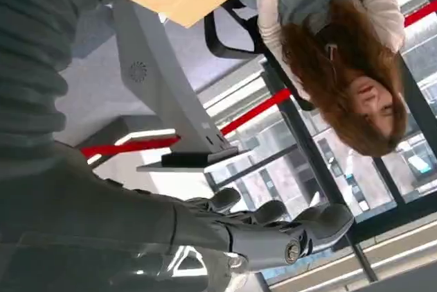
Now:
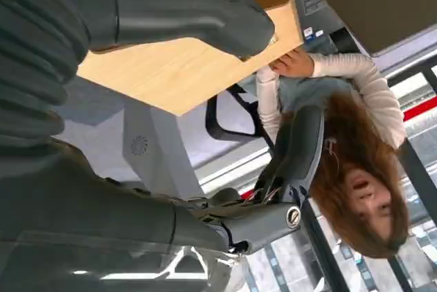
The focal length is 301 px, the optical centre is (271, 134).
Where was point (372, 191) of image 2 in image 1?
[376, 93]
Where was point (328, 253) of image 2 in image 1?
[323, 168]
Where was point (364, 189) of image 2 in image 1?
[368, 92]
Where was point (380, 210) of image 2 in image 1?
[383, 111]
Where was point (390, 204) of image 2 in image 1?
[392, 106]
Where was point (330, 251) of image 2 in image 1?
[325, 166]
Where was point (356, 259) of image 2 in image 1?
[347, 175]
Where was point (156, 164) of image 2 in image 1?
[158, 89]
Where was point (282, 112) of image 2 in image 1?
[282, 24]
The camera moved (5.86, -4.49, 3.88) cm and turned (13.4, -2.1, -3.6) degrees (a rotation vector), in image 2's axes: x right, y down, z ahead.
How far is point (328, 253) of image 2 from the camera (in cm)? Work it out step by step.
Match in image 1: (323, 168)
Lens distortion: small
Without the rotation = (323, 168) rotated by (-13.4, 2.1, 3.6) degrees = (333, 247)
Shift in y = 247 - 253 = -6 px, too small to triangulate
Depth by eye ≈ 312.2 cm
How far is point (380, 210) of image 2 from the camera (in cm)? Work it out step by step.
Match in image 1: (383, 111)
Lens distortion: small
Without the rotation = (383, 111) rotated by (-13.4, 2.1, 3.6) degrees = (396, 190)
Shift in y = 190 - 210 = -20 px
Pixels from centre = 190 - 134 = 56 px
Depth = (focal length · move down - pixels from centre · move ahead) / shift = (301 · (-4.49) - 56 · 3.88) / (-20) = (-1351.49 - 217.28) / (-20) = -1568.77 / (-20) = 78.4 cm
